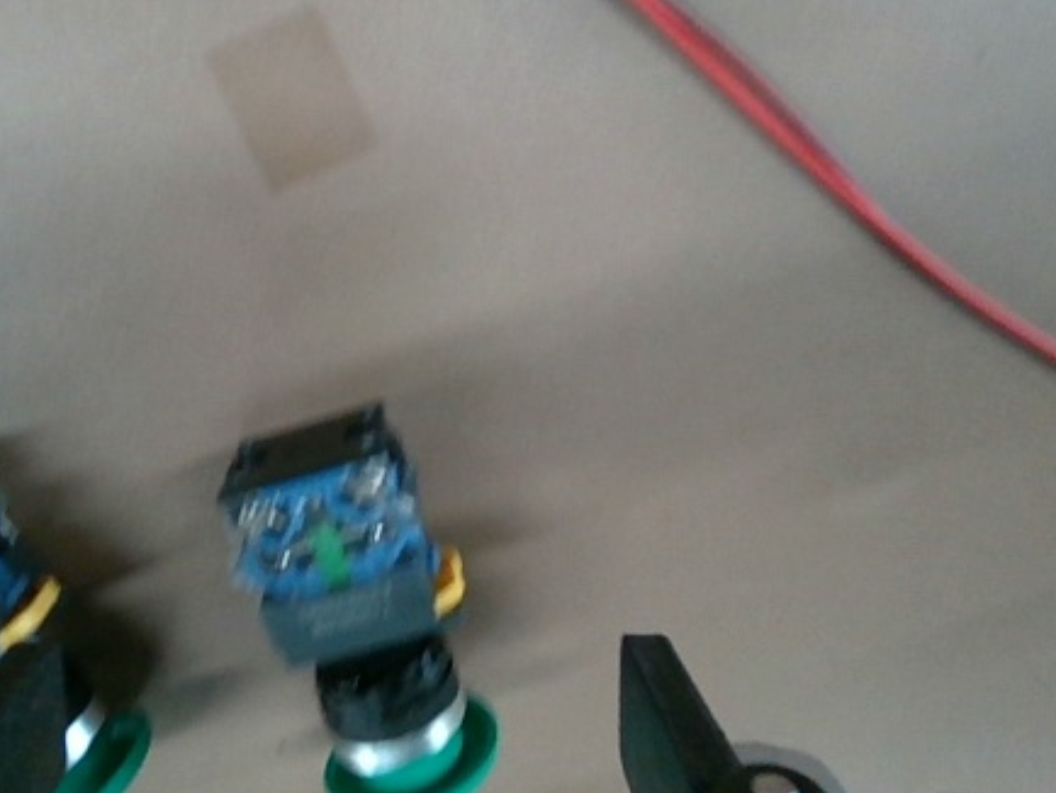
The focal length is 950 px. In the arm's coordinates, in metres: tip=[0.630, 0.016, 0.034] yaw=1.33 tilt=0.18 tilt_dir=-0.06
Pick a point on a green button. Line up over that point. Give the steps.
Green button: pixel (344, 614)
Going straight down, the gripper lands at: (349, 597)
Gap right in the image ~ -0.001 m
Gap up in the image ~ -0.004 m
Image right, in the arm's axes = (cos(yaw), sin(yaw)) = (cos(1.33), sin(1.33)) = (0.238, 0.971)
Image up, in the arm's axes = (-sin(yaw), cos(yaw)) = (-0.971, 0.238)
Move = gap right * image right + gap up * image up = -0.001 * (0.238, 0.971) + (-0.004) * (-0.971, 0.238) = (0.004, -0.002) m
Goal = tip + move = (0.630, 0.016) + (0.004, -0.002) = (0.634, 0.014) m
Distance to move = sqrt(0.004**2 + (-0.002)**2) = 0.004 m
Lined up before moving (within 0.02 m)? 0.004 < 0.02, so yes
